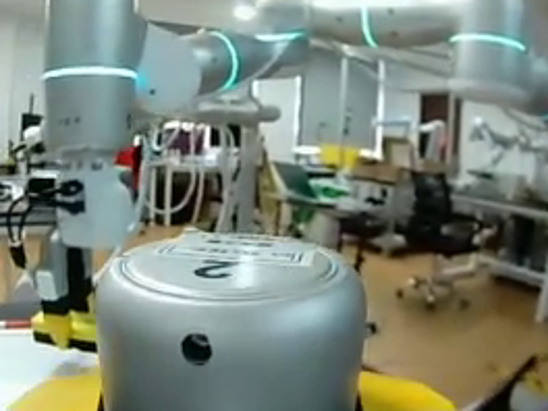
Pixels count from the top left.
Prompt: Where along the depth axis is the spot at (158, 304), counting from the camera? Tell me briefly.
Response: Depth: 7 cm.

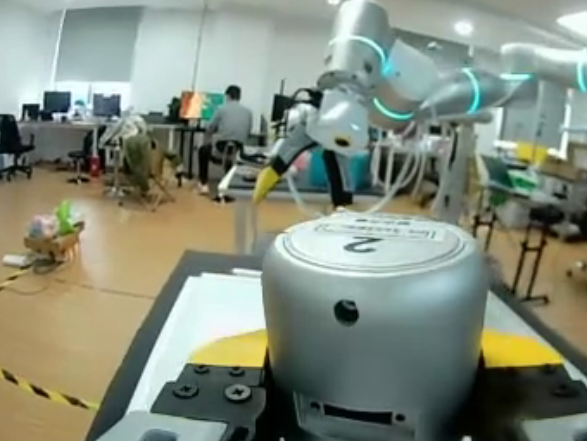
Prompt: Where along the depth axis is the probe at pixel (373, 319), counting from the camera? Tell me briefly.
Response: Depth: 7 cm.

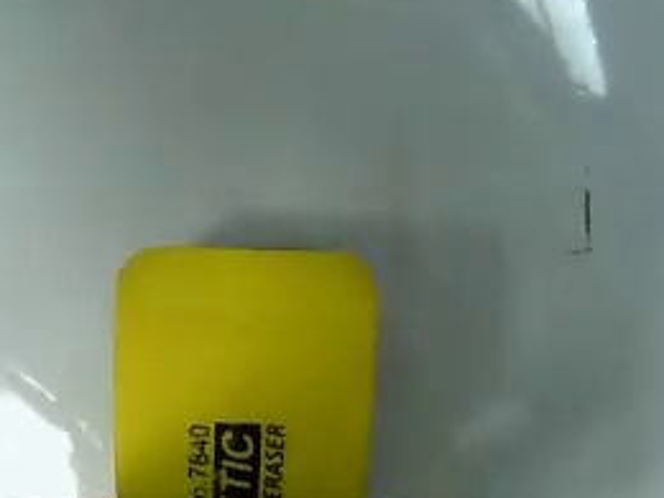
Prompt: Where along the depth axis is the spot at (519, 351), counting from the camera? Tell me briefly.
Response: Depth: 13 cm.

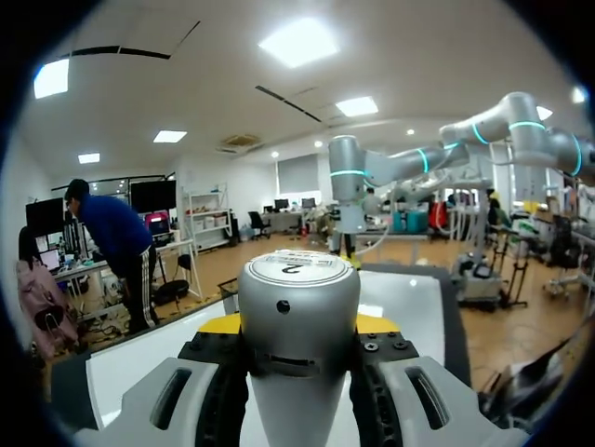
Prompt: Where along the depth axis is the probe at pixel (299, 307), counting from the camera? Tell me briefly.
Response: Depth: 6 cm.

